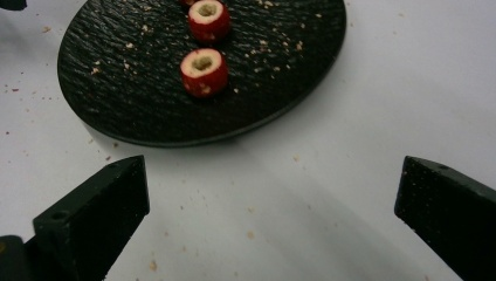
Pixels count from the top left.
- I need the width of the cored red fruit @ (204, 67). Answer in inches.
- About 1 in
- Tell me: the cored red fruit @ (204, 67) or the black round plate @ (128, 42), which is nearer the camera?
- The cored red fruit
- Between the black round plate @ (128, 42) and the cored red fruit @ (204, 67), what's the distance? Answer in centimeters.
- About 9 cm
